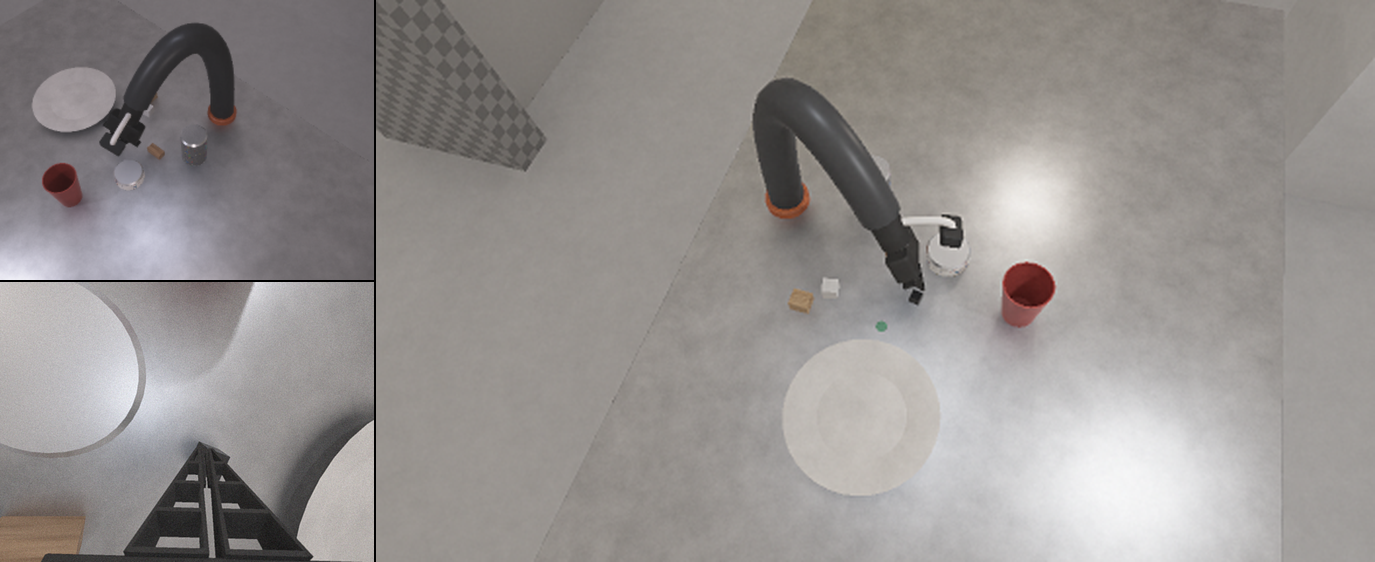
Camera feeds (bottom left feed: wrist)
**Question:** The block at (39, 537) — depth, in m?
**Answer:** 0.108

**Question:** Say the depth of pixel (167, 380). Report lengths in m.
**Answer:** 0.132

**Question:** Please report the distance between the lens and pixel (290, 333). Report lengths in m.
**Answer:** 0.155

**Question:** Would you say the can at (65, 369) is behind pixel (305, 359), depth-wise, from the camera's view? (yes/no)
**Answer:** No

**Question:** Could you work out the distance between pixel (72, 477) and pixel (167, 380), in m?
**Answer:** 0.092

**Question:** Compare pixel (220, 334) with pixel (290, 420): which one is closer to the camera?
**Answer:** pixel (220, 334)

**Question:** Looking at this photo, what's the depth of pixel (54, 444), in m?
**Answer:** 0.088

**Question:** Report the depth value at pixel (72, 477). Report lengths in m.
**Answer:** 0.125

